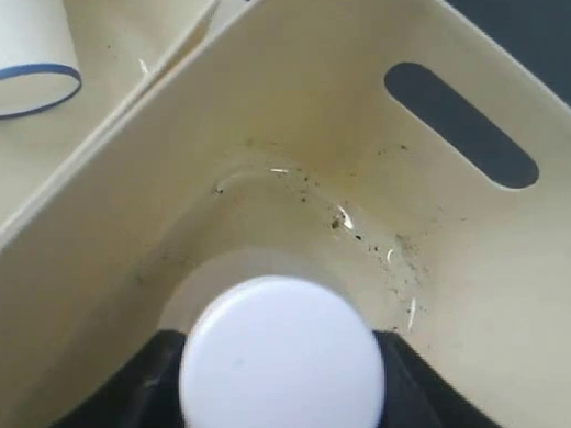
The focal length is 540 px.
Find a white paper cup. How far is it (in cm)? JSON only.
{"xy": [3, 53], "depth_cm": 21.9}
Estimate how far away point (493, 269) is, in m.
0.25
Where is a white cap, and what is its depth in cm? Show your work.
Pixel: (281, 385)
Opposite edges: (180, 384), (383, 384)
Size in the image = 383 − 180 = 203 px
Real size ≈ 3.5 cm
Distance from the camera = focal length × real size ÷ size in the image = 540 × 3.5 ÷ 203 = 9.3 cm
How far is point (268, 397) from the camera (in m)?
0.09
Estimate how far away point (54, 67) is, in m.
0.23
